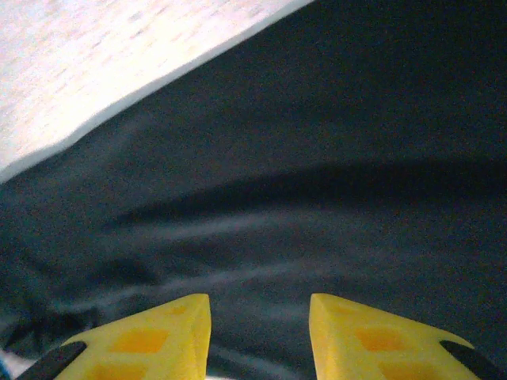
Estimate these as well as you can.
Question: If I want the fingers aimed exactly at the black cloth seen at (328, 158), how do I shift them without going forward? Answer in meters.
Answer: Right 0.03 metres, up 0.02 metres

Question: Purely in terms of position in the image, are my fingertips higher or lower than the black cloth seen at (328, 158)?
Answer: Lower

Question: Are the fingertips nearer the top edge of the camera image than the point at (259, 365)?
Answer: Yes

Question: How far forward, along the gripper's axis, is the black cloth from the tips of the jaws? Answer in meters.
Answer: About 0.08 metres

